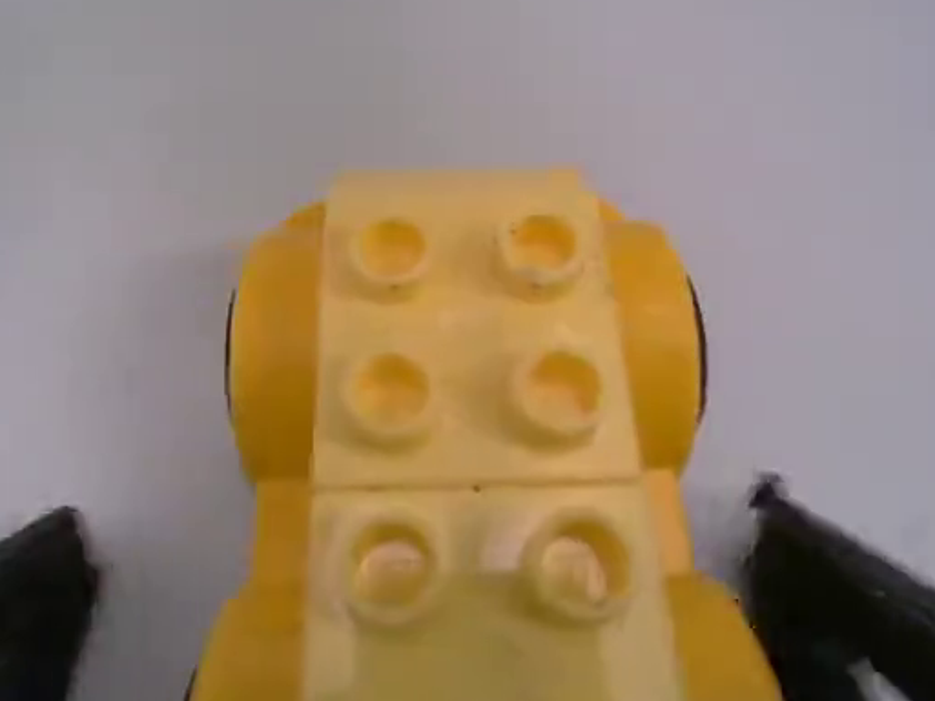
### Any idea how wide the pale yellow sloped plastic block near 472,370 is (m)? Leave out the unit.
0.030

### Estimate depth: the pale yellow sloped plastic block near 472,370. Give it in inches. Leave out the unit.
2.8

